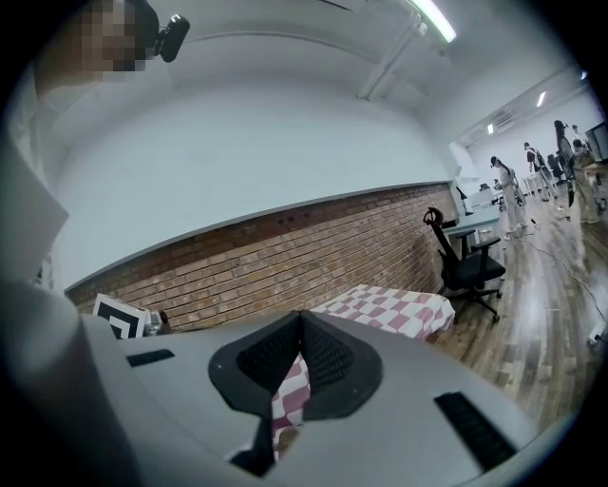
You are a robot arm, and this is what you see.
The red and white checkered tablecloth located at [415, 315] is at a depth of 0.447 m.
